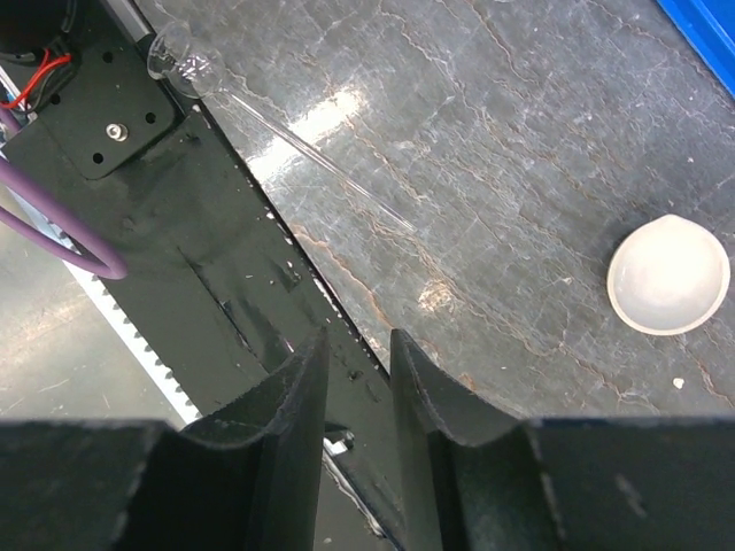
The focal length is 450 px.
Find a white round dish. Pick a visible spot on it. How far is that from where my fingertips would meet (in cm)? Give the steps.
Where the fingertips would meet: at (359, 339), depth ~ 14.9 cm
White round dish: at (670, 270), depth ~ 25.3 cm
Ahead = object depth - fingertip depth = 25.3 - 14.9 = 10.4 cm
Right of the fingertips ~ 17.5 cm
Down from the fingertips ~ -2.4 cm
Straight-line distance = sqrt(ahead**2 + right**2 + down**2) = sqrt(10.4**2 + 17.5**2 + (-2.4)**2) = 20.5 cm
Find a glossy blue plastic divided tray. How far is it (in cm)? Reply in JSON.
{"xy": [705, 22], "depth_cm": 22.9}
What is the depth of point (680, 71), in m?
0.249
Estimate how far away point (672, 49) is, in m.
0.248
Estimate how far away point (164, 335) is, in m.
0.284
